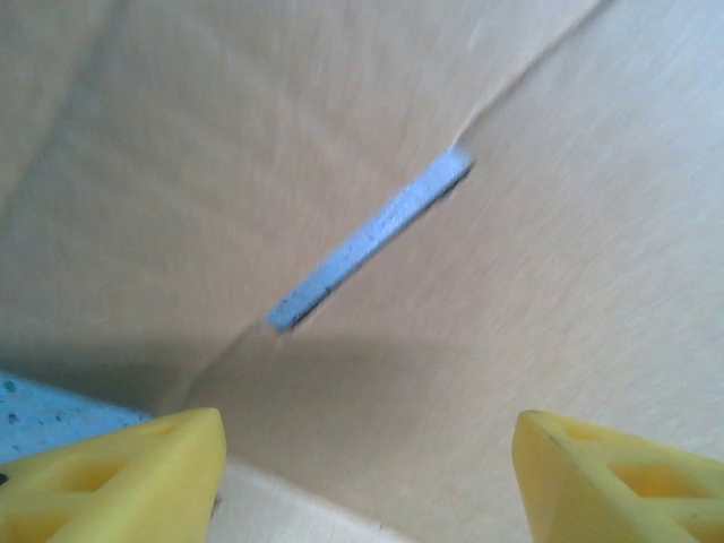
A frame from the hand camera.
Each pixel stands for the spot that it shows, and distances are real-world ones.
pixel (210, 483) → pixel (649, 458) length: 0.080 metres
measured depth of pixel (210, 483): 0.088 metres
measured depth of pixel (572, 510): 0.068 metres
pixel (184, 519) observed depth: 0.077 metres
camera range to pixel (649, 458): 0.070 metres
